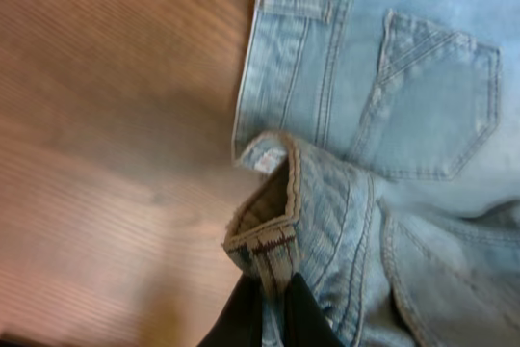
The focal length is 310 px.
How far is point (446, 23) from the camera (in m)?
0.248
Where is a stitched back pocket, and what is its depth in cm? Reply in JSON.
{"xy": [429, 116], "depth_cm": 27.4}
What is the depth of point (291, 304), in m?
0.070
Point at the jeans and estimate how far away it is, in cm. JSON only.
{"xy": [424, 88], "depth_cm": 26.5}
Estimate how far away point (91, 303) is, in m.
0.297
